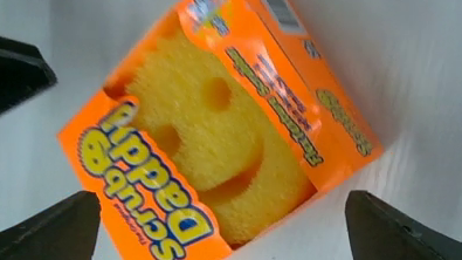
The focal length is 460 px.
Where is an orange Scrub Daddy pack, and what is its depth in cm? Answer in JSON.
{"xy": [225, 121], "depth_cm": 19.2}
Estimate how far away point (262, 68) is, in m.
0.179
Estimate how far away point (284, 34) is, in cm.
18.4
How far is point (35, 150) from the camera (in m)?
0.321
